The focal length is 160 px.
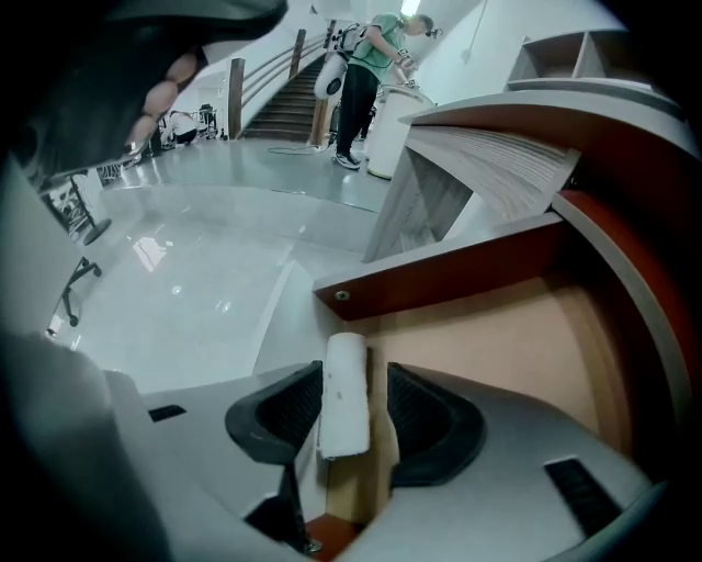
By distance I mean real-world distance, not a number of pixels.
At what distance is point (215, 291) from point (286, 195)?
56.8cm

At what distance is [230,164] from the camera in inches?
37.06

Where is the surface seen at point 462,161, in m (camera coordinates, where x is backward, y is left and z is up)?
(-0.163, -0.140, 0.157)

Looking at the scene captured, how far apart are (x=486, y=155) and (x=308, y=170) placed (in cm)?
121.9

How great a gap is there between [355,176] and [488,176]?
125.9 cm

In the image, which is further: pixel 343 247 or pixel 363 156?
pixel 363 156

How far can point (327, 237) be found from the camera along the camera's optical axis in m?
0.915

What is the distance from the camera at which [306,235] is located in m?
0.913

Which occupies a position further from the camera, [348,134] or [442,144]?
[348,134]

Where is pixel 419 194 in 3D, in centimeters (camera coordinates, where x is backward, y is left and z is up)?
(-61.1, -27.1, 36.4)

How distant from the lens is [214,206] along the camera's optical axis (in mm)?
774

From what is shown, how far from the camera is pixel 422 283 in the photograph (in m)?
0.112

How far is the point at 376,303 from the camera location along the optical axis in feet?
0.444

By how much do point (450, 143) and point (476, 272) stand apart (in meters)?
0.237

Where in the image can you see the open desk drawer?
(495,340)

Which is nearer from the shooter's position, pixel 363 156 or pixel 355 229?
pixel 355 229

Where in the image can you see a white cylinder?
(342, 394)

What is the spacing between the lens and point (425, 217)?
2.244ft

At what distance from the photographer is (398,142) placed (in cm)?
107.2
